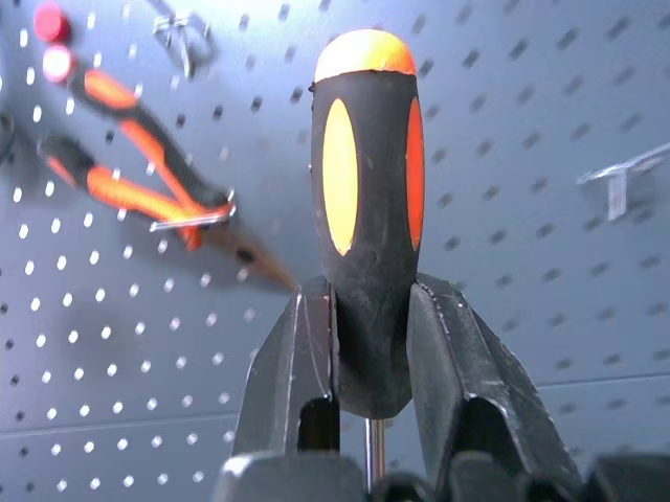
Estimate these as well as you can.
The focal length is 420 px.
**Question:** Give me a length estimate for the handle at (366, 110). I need it in m.
**Answer:** 0.084

**Question:** Width across the handle at (366, 110), please. I need it in m.
**Answer:** 0.022

